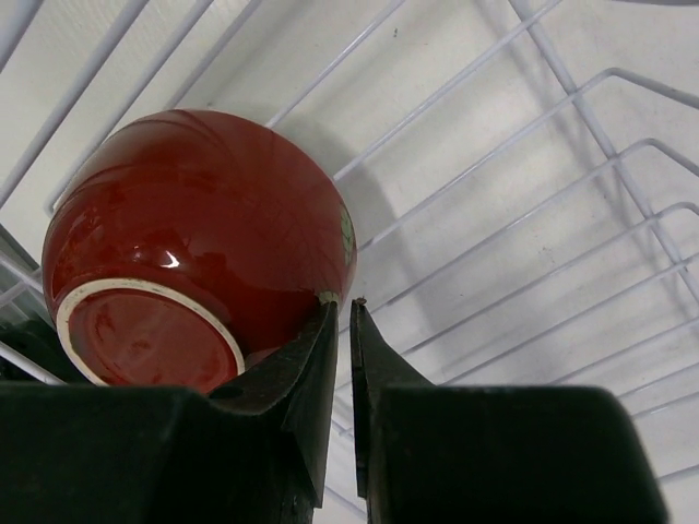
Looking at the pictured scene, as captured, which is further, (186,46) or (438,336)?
(438,336)

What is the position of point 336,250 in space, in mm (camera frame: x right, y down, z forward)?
(-8, -3, 154)

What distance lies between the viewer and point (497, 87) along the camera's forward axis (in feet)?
0.544

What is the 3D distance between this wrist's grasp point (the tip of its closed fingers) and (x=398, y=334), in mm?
91

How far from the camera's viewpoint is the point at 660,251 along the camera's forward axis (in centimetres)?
19.6

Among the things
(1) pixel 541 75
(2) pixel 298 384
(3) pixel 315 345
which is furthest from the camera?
(1) pixel 541 75

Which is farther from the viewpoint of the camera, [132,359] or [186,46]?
[186,46]

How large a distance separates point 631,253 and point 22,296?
1.055ft

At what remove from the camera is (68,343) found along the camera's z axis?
0.437ft

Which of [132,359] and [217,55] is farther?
[217,55]

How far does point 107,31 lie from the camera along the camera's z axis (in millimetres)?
166

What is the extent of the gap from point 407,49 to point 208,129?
0.264ft

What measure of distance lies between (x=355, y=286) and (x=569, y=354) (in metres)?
0.123

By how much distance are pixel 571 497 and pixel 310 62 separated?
0.554ft

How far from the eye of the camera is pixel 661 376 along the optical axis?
0.235 m

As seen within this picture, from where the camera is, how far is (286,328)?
135mm

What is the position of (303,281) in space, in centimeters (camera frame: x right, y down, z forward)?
(-1.8, 0.7, 13.7)

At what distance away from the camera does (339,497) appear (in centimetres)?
31.9

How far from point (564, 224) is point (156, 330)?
0.171 m

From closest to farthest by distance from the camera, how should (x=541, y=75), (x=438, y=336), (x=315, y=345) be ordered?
(x=315, y=345) → (x=541, y=75) → (x=438, y=336)

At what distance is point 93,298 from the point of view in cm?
12.3

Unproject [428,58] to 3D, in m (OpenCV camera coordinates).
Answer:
(0.027, -0.077, 0.162)

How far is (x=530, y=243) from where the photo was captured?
19.9 cm

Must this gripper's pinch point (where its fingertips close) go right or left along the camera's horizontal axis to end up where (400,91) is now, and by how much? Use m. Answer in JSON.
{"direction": "right", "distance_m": 0.022}

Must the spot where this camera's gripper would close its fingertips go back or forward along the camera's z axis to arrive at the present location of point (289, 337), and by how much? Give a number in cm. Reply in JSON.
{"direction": "back", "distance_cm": 4.0}

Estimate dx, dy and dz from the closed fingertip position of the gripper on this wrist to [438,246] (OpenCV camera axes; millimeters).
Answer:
(43, -25, 55)

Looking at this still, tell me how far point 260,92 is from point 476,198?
10.2 cm
